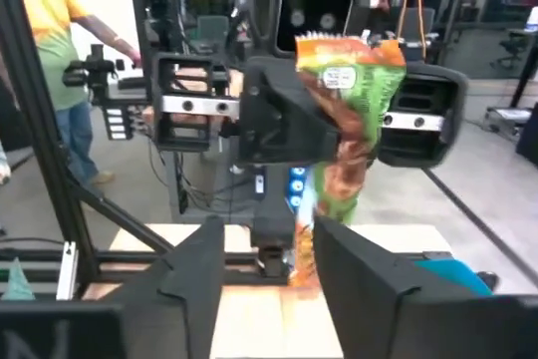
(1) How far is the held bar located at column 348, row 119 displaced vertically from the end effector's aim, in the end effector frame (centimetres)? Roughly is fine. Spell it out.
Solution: three centimetres up
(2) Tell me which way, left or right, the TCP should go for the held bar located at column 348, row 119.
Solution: right
